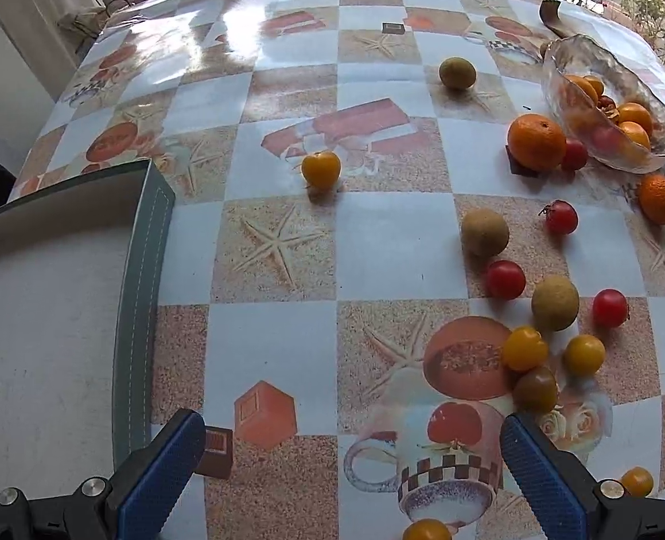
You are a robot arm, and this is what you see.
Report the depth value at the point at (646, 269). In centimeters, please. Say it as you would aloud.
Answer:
seventeen centimetres
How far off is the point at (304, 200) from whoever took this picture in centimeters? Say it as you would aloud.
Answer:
twenty centimetres
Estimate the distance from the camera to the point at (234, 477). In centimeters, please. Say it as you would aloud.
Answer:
fourteen centimetres
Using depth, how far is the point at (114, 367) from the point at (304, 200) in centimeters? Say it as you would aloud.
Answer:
thirteen centimetres
